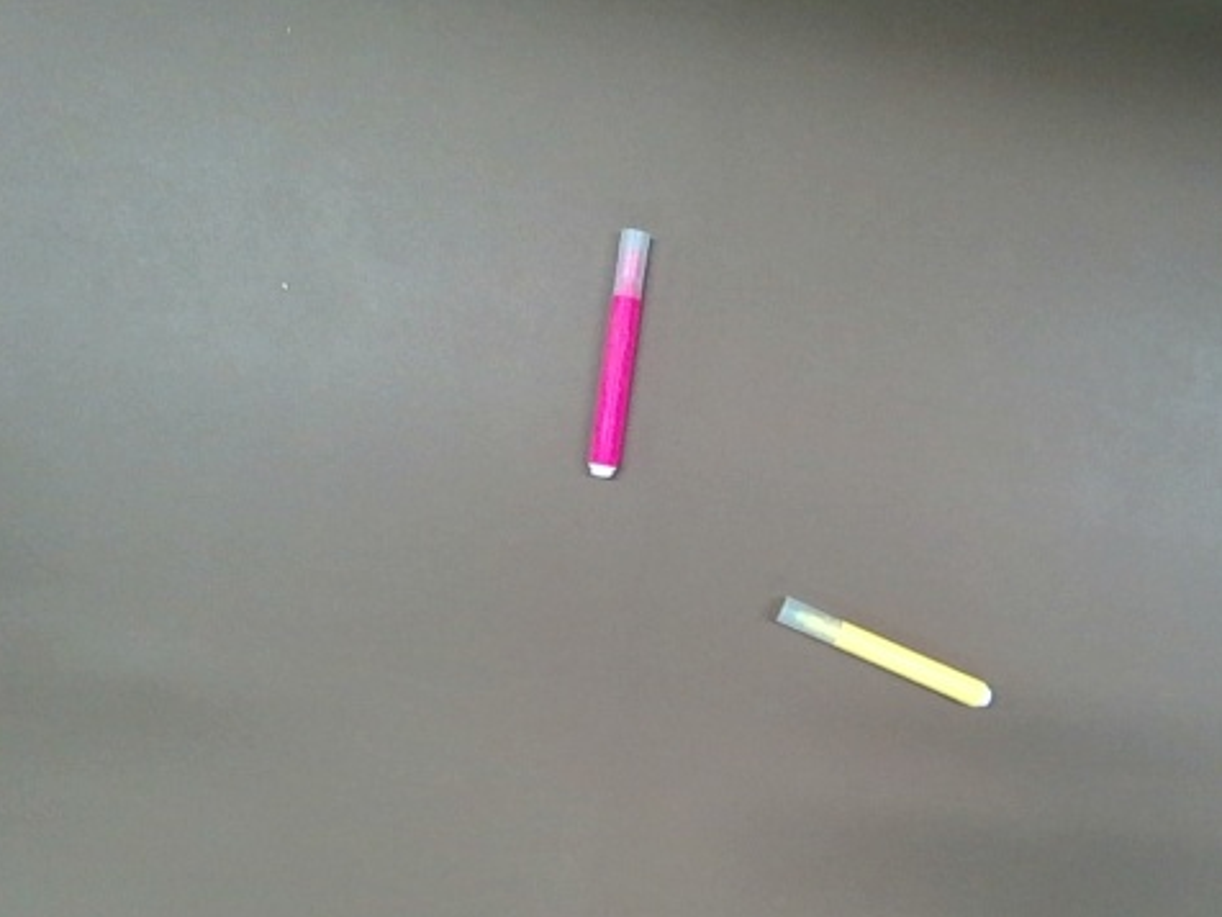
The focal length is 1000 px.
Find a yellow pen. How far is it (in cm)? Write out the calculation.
Pixel: (804, 617)
Endpoints: (780, 608), (992, 701)
Span in the image = sqrt((992 - 780)^2 + (701 - 608)^2) = 232 px
Real span: about 13.5 cm
Depth = focal length * real span / span in the image = 1000 * 13.5 / 232 = 58.2 cm
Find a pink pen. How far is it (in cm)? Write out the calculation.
Pixel: (632, 242)
Endpoints: (602, 477), (636, 230)
Span in the image = sqrt((636 - 602)^2 + (477 - 230)^2) = 249 px
Real span: about 13.5 cm
Depth = focal length * real span / span in the image = 1000 * 13.5 / 249 = 54.2 cm
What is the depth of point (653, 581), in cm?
56.9
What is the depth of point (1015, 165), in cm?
54.0
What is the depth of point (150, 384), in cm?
54.6
